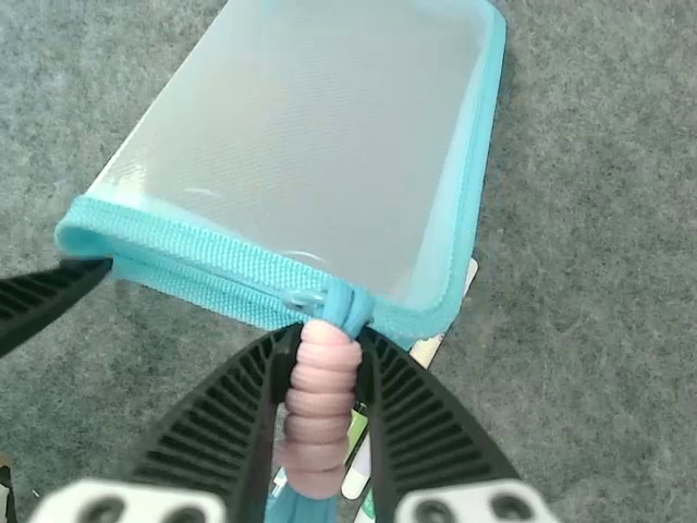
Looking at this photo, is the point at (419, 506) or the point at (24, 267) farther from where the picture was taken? Farther: the point at (24, 267)
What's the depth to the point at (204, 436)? I'd say 8.7 cm.
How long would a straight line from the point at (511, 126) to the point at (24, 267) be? I'd say 27.3 cm.
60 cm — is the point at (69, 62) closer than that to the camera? Yes.
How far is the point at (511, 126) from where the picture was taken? About 27.5 cm from the camera.
